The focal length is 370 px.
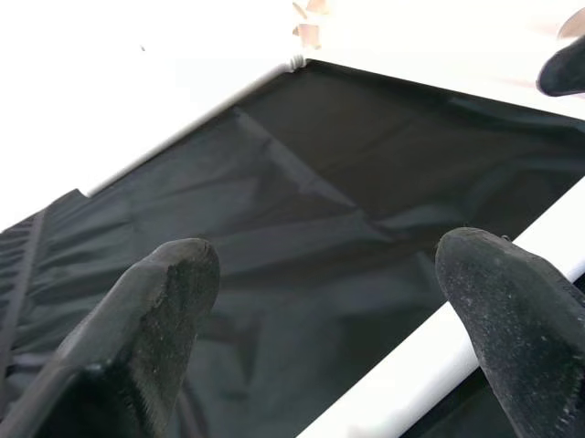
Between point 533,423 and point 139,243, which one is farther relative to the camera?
point 139,243

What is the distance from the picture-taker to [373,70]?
53.3 cm

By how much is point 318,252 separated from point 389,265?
66mm

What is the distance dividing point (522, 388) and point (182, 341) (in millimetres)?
65

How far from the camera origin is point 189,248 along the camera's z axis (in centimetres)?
8.7

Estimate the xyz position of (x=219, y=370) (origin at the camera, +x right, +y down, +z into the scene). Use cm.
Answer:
(-5.7, 11.5, 27.9)

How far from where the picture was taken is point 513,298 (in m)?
0.071

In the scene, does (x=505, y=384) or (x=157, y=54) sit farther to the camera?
(x=157, y=54)

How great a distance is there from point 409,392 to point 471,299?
15.3 centimetres

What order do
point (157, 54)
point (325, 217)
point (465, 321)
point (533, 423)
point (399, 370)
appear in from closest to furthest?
point (533, 423) → point (465, 321) → point (399, 370) → point (325, 217) → point (157, 54)

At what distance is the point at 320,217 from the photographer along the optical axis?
0.365m

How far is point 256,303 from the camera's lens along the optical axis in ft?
1.025

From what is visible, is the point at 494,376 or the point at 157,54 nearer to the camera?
the point at 494,376

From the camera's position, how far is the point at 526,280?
0.070 m

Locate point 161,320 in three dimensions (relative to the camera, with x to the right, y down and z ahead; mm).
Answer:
(-24, 19, 67)

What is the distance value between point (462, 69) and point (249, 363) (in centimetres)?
36.7

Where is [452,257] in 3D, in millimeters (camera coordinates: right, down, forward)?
(40, 10, 96)

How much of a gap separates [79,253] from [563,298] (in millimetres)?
550

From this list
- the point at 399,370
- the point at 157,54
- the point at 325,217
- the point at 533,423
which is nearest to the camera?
the point at 533,423

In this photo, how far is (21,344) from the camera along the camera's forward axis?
39.5 cm

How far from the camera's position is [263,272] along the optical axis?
13.24 inches

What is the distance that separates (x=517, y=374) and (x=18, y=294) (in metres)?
0.572

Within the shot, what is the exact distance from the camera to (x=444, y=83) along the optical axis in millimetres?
435
